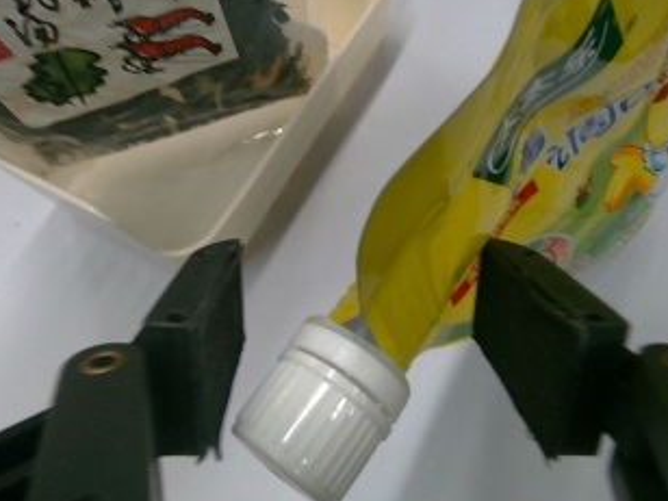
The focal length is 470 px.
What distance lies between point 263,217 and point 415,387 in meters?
0.121

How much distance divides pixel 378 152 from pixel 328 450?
0.212 m

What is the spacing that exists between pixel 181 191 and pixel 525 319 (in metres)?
0.232

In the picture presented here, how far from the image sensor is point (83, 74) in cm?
18.7

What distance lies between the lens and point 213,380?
0.079 meters

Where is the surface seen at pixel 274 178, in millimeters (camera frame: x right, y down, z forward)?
(-31, -37, 242)

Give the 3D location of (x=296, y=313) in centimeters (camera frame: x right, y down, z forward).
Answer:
(-2.0, 3.2, 24.1)

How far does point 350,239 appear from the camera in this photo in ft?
0.839

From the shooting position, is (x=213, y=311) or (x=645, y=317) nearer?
(x=213, y=311)

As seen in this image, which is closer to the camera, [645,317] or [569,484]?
[569,484]

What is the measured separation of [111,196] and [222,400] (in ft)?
0.756

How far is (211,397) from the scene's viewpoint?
0.078 m

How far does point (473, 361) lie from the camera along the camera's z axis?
225 mm

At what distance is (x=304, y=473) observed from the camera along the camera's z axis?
0.089 m

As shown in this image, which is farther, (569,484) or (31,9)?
(569,484)

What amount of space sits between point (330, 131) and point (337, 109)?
0.66 inches

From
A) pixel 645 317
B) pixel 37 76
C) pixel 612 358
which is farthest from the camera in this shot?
pixel 645 317

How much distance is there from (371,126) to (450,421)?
17.0 centimetres

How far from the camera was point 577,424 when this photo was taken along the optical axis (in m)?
0.075

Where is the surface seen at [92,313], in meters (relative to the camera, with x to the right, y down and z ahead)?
(-0.133, 0.035, 0.250)

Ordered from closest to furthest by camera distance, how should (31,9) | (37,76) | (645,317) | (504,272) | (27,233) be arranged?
(504,272)
(31,9)
(37,76)
(645,317)
(27,233)

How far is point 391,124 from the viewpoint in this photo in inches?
11.22

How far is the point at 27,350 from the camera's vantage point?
244mm
